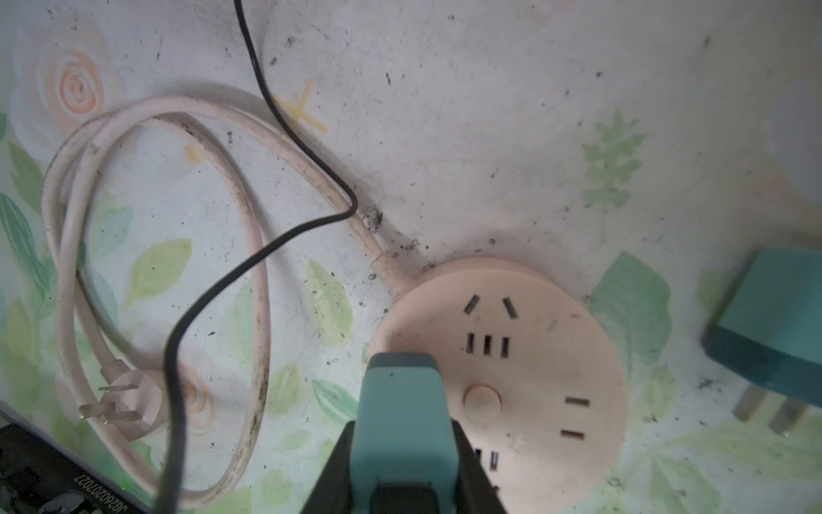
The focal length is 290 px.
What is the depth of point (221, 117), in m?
0.142
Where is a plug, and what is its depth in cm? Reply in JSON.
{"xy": [132, 405], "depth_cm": 16.2}
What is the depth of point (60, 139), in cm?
16.9
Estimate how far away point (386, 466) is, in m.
0.067
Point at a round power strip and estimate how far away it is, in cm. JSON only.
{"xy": [520, 348], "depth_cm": 10.3}
